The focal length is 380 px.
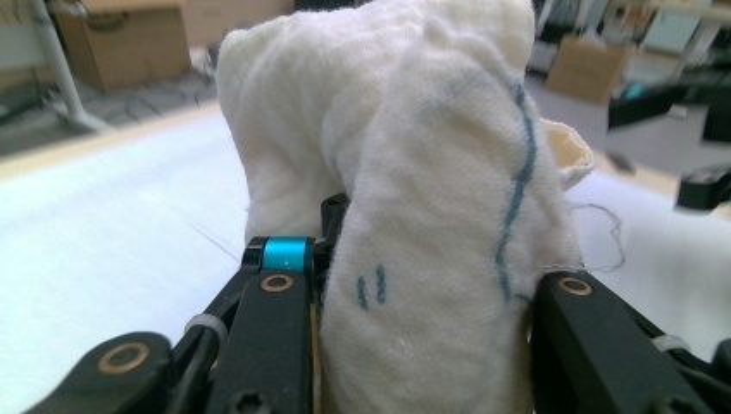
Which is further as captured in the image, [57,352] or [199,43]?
[199,43]

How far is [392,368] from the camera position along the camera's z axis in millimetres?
62

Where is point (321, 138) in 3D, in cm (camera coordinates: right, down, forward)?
(-1.2, -1.8, 9.8)

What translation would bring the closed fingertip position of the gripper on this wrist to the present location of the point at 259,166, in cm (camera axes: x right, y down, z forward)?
(-4.3, -2.0, 0.5)

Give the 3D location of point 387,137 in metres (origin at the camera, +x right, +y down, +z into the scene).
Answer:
(0.004, -0.013, 0.069)

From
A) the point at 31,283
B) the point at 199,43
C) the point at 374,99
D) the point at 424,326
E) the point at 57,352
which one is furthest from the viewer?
the point at 199,43

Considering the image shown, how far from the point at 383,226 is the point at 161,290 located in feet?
0.647

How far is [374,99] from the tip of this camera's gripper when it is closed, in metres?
0.043

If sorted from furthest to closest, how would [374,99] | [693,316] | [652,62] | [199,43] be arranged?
[652,62]
[199,43]
[693,316]
[374,99]

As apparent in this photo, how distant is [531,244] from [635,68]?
416.7 centimetres

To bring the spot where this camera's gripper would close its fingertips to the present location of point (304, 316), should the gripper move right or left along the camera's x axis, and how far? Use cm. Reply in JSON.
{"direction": "left", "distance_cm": 2.0}

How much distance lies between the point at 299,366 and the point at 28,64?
1.973 meters

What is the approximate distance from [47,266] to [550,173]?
273 millimetres

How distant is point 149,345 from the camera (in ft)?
0.185

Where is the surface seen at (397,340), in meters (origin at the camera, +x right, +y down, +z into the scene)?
(0.005, 0.022, 0.063)

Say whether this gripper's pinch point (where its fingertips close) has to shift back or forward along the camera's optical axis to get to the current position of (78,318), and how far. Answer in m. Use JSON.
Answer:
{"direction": "forward", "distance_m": 0.082}

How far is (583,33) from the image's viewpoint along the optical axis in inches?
110.85

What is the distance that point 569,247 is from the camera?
0.077 meters

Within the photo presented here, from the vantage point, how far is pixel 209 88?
7.077 ft

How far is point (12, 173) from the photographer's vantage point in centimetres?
29.1

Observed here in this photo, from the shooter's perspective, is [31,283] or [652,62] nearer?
[31,283]

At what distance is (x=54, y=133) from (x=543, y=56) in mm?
3203

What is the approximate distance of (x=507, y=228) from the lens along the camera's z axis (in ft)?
0.221

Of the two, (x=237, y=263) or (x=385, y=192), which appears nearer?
(x=385, y=192)

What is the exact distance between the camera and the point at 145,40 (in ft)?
6.559

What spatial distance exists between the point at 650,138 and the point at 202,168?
2629mm

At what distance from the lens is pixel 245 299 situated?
68 millimetres
